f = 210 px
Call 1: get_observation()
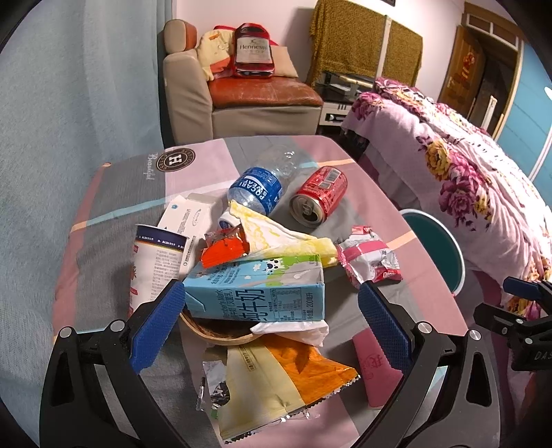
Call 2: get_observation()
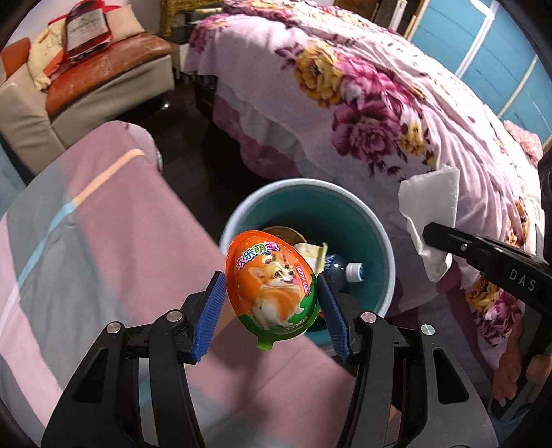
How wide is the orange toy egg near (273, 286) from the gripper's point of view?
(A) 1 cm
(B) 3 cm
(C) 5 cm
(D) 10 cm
C
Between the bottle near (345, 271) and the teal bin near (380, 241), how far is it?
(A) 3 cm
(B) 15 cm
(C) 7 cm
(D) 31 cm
C
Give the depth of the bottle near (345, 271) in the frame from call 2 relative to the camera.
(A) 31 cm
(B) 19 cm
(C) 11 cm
A
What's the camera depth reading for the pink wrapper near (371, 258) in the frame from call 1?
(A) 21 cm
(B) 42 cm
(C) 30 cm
A
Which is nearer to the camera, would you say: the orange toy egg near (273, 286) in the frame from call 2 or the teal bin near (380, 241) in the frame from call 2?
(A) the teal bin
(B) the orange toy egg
B
